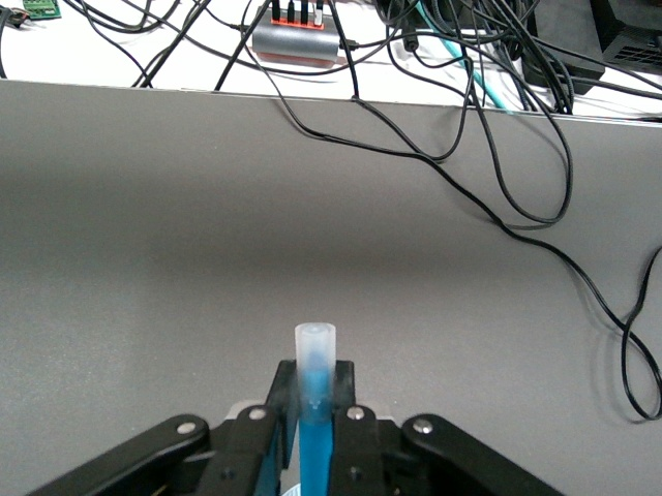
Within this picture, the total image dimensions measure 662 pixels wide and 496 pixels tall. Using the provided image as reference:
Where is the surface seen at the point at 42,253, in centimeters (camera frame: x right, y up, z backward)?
(-22.6, -0.3, -30.9)

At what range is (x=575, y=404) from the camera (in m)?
0.318

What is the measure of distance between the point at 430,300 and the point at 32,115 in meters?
0.392

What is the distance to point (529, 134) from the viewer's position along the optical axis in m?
0.436

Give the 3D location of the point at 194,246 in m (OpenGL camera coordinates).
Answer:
(-0.114, 0.003, -0.329)

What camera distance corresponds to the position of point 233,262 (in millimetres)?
327

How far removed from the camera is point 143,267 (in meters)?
0.315

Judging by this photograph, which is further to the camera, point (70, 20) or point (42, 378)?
point (70, 20)

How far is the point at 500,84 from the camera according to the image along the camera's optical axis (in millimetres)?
470

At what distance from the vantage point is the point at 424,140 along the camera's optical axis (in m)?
0.411

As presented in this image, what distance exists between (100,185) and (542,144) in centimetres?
44.1

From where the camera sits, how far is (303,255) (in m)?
0.339

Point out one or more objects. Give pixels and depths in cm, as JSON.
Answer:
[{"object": "blue marker", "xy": [316, 408], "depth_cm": 14.3}]

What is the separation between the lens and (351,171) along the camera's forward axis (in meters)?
0.382

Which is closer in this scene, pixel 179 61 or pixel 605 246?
pixel 605 246

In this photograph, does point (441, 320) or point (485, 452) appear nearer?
point (485, 452)

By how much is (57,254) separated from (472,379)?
34.0 cm

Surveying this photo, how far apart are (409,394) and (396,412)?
0.67 inches
